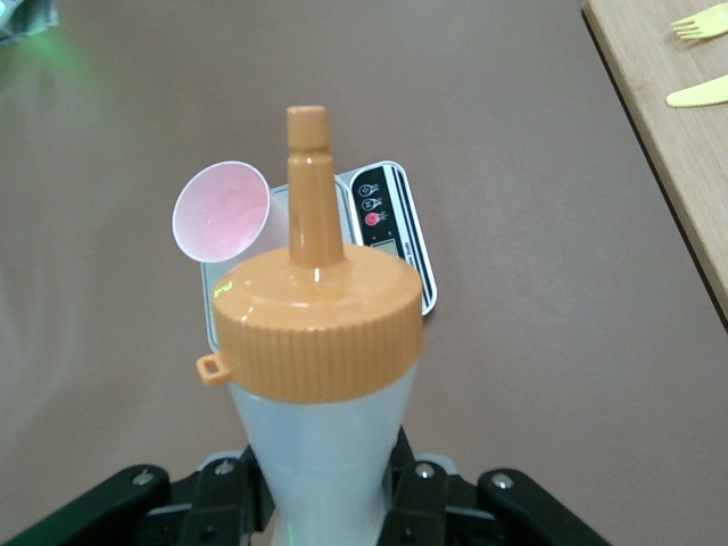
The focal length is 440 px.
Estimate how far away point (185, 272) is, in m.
0.445
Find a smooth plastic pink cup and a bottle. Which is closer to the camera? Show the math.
Smooth plastic pink cup: at (229, 221), depth ≈ 32.4 cm
Bottle: at (320, 315), depth ≈ 8.7 cm
Depths: 8.7 < 32.4
Closer: bottle
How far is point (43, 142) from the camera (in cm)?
54.1
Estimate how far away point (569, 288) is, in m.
0.358
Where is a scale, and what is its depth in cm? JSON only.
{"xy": [378, 213], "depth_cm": 38.9}
